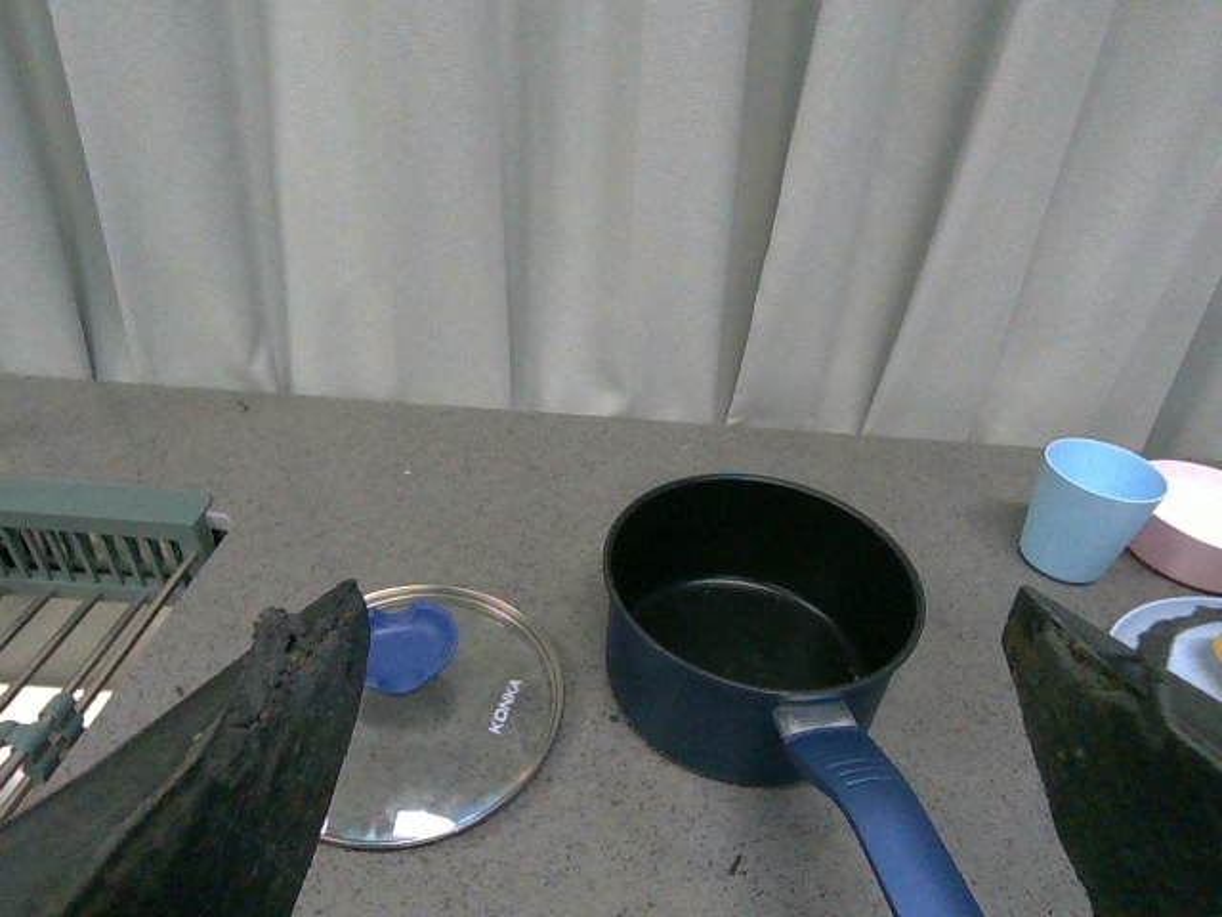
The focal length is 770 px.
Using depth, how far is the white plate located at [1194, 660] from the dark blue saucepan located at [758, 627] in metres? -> 0.276
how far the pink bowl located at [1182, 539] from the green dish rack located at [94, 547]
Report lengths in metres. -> 0.795
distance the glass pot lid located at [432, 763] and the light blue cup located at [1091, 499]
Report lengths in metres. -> 0.447
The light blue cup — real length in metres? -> 0.102
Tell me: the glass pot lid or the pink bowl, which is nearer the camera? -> glass pot lid
